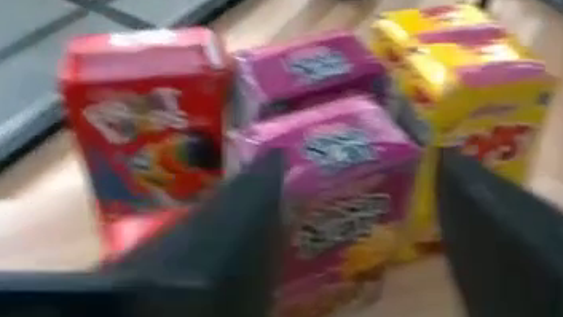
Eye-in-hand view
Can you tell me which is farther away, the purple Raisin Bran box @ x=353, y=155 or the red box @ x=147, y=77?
The red box.
